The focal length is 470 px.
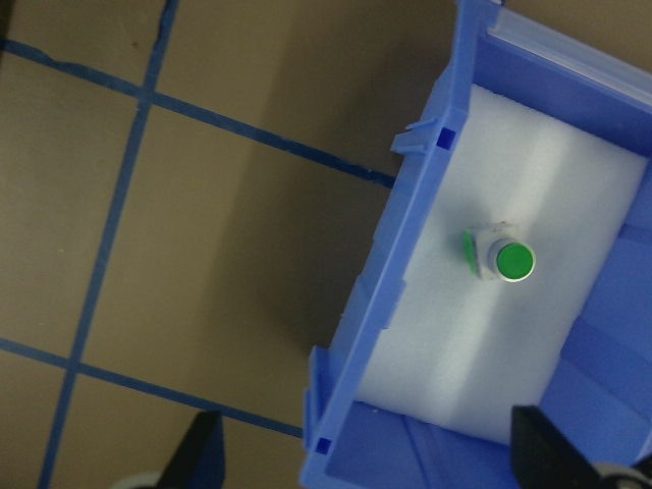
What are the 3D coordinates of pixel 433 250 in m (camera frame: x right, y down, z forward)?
(0.086, 0.005, 0.393)

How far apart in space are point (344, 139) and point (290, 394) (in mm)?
228

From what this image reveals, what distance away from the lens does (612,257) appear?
0.39 meters

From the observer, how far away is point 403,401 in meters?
0.41

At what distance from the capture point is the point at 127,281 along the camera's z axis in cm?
39.6

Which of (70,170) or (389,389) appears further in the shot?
(389,389)

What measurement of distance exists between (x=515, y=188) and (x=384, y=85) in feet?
0.45

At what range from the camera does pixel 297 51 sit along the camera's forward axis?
36.7 centimetres

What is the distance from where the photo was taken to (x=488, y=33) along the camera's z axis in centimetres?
29.7

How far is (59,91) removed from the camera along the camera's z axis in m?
0.37

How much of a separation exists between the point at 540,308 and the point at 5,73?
0.47 meters

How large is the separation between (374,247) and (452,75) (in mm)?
154

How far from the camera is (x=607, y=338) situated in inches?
14.44

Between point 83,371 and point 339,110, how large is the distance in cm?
31.3

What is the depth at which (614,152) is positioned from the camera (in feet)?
1.25

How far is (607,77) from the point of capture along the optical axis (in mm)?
304

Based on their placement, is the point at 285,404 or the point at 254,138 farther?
the point at 285,404

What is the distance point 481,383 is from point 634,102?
251mm

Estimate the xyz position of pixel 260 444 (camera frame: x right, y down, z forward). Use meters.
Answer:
(-0.063, 0.183, 0.428)

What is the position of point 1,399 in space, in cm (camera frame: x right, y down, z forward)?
(-28.9, 13.7, 41.2)
